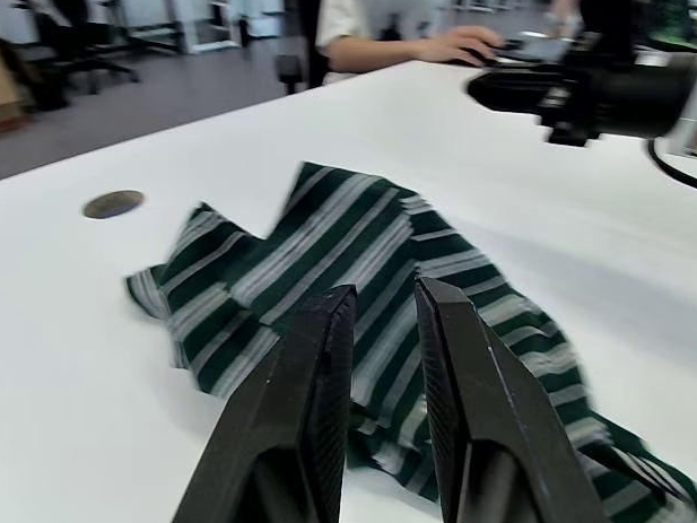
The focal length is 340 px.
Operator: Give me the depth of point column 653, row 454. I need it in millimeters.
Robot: 179 millimeters
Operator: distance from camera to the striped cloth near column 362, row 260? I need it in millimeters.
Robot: 207 millimeters
